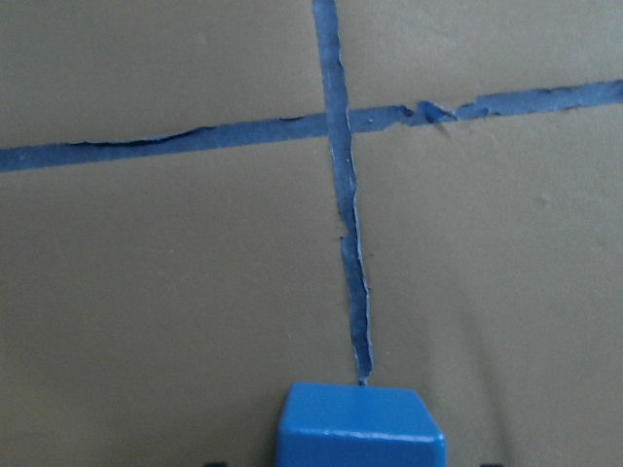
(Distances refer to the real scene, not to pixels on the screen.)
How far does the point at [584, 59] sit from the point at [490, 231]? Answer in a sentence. It's about 0.084 m.
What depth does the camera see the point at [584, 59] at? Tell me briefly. About 0.189 m.
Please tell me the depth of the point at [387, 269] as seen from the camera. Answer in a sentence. It's about 0.184 m away.
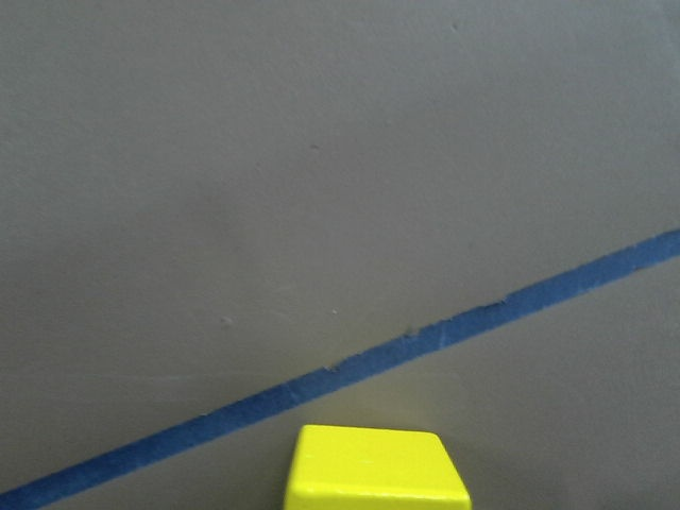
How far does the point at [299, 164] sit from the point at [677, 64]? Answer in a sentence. It's about 0.144 m.
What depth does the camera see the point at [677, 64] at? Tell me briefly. About 0.181 m.
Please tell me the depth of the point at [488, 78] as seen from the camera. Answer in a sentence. It's about 0.179 m away.
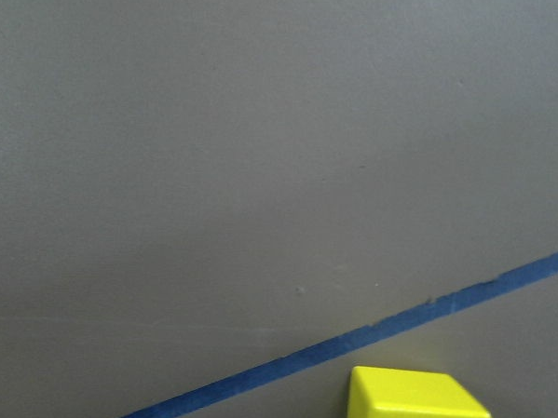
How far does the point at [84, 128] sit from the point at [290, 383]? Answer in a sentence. It's about 0.166 m.
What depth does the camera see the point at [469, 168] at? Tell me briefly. About 0.221 m.
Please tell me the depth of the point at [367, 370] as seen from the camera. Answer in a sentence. It's about 0.208 m away.
